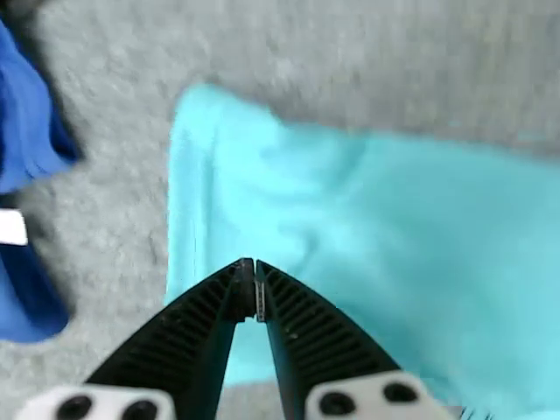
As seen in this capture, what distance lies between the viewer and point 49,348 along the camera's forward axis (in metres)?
0.217

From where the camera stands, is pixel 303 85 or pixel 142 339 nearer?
pixel 142 339

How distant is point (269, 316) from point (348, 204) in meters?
0.091

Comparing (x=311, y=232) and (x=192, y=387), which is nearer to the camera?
(x=192, y=387)

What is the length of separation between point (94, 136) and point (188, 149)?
0.040m

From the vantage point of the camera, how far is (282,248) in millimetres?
193

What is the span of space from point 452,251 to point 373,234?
0.042 meters

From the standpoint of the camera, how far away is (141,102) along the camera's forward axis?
0.547ft

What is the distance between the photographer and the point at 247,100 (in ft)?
0.549

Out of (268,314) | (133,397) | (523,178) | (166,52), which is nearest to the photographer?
(133,397)

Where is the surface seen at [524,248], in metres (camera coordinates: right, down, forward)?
(0.127, 0.021, 0.199)

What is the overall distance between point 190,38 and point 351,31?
6.4 cm

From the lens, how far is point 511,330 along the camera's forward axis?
220 millimetres

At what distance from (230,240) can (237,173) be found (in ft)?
0.115

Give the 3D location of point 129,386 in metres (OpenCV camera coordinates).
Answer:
(-0.028, 0.036, 0.079)

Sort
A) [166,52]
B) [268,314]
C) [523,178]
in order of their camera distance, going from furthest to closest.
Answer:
1. [523,178]
2. [166,52]
3. [268,314]

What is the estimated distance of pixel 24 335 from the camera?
7.21 inches

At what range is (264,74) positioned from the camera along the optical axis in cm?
16.4

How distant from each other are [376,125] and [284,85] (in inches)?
1.72

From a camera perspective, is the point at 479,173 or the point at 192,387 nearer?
the point at 192,387

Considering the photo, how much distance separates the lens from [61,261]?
0.196 m

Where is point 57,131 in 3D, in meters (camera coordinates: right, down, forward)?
(-0.088, -0.030, 0.165)

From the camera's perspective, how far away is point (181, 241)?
191 mm
